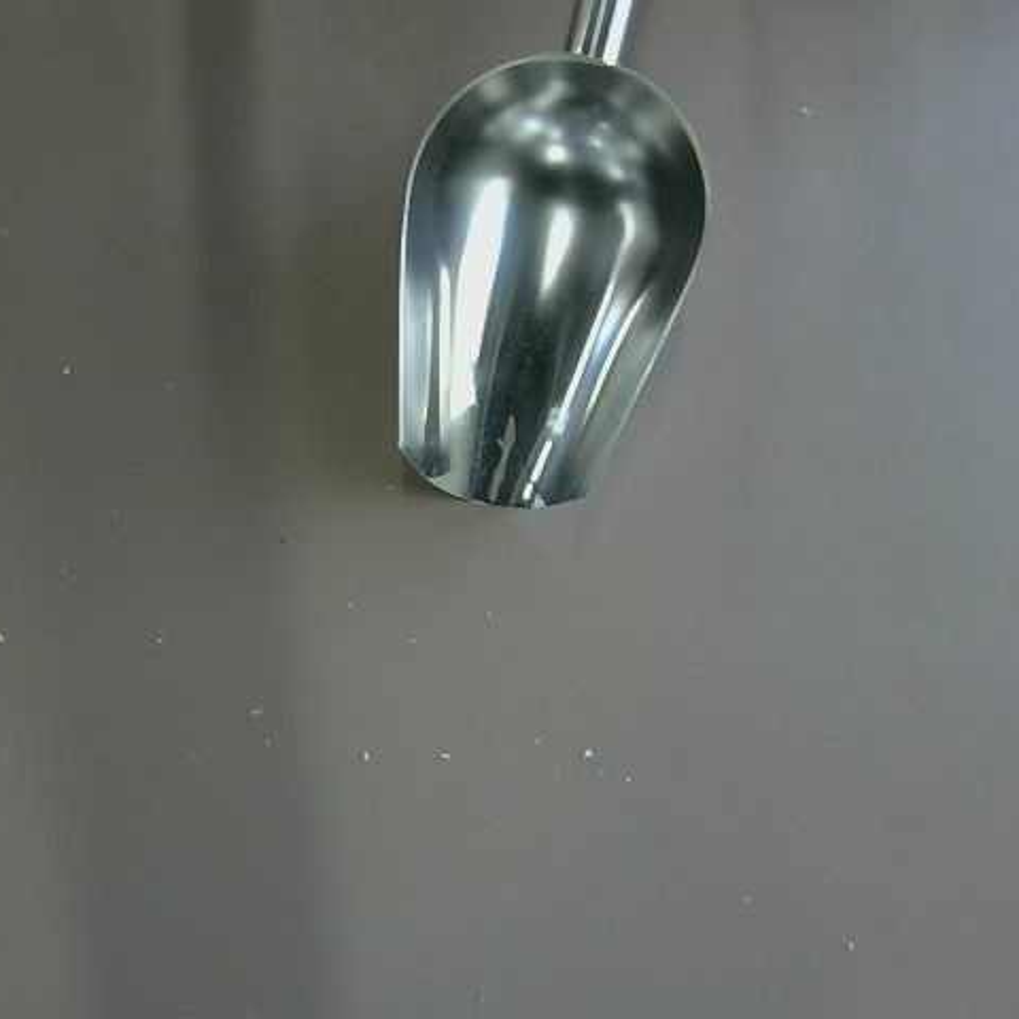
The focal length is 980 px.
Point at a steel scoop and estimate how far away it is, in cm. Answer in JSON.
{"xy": [557, 185], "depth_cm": 32.2}
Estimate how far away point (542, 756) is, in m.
0.358
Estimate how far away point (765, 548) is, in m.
0.358
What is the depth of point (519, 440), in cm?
33.5
